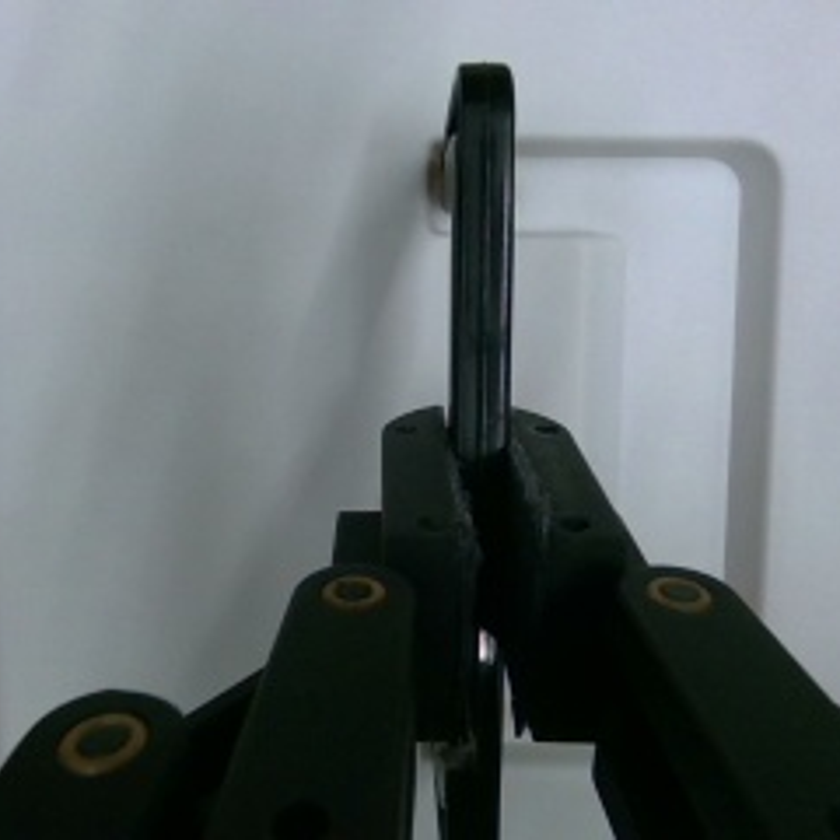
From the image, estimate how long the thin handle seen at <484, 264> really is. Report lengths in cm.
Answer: 4.9
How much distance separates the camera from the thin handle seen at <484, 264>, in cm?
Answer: 9.1
